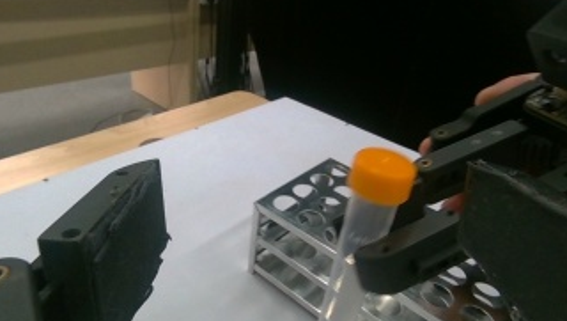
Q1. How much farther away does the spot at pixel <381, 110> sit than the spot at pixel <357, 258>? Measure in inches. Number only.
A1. 43.6

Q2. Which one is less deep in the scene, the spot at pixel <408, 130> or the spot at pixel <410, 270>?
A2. spot at pixel <410, 270>

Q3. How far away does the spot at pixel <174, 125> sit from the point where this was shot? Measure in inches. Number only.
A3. 22.5

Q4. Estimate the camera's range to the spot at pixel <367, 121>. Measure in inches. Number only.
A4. 51.0

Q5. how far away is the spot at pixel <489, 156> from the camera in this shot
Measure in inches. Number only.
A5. 6.6

